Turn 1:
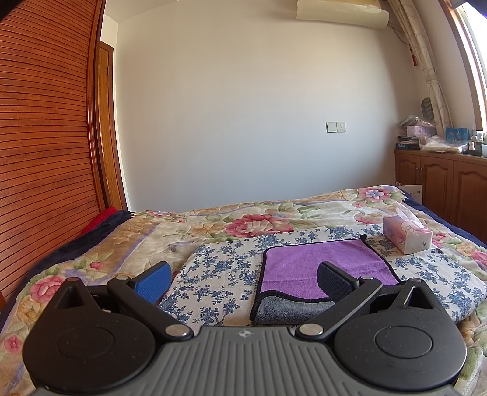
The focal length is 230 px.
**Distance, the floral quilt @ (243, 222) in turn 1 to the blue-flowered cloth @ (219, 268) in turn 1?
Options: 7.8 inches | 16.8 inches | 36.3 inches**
16.8 inches

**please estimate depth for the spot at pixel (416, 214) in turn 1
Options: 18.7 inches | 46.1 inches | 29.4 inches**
29.4 inches

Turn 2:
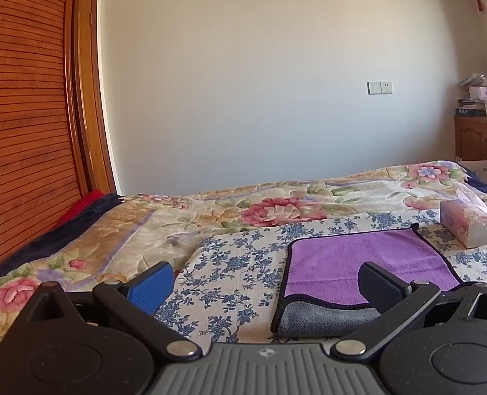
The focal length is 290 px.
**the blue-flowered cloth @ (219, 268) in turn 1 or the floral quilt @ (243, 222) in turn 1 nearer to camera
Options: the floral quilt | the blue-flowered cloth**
the blue-flowered cloth

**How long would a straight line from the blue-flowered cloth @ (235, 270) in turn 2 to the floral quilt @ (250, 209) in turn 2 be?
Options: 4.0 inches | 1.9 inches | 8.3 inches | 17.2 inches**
17.2 inches

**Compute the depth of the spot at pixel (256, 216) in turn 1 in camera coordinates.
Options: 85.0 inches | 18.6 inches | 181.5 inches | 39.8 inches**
39.8 inches

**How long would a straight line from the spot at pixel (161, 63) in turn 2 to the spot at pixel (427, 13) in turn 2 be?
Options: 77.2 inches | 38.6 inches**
77.2 inches

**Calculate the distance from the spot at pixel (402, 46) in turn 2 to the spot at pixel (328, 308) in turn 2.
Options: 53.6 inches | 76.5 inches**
76.5 inches

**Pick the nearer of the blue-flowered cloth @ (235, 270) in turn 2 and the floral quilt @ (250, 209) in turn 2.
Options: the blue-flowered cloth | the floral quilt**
the blue-flowered cloth

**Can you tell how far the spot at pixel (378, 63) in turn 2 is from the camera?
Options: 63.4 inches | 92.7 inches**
63.4 inches

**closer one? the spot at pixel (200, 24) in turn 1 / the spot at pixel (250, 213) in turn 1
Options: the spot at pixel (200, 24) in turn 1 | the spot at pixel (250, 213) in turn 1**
the spot at pixel (250, 213) in turn 1

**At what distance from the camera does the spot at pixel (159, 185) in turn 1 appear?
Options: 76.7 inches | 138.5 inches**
76.7 inches

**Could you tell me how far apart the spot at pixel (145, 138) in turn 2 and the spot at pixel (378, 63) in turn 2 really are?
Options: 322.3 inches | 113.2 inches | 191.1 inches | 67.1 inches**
67.1 inches

